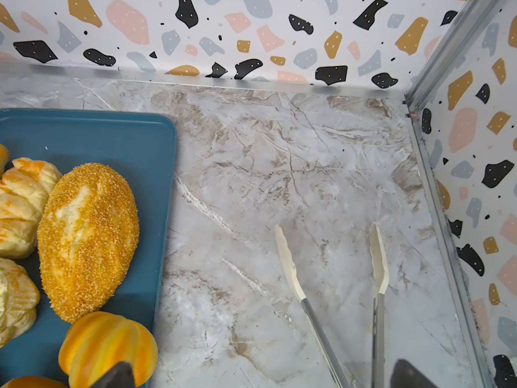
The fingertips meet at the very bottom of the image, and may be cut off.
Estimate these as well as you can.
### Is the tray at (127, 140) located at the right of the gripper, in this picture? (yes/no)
No.

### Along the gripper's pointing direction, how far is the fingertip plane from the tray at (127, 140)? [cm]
33.4

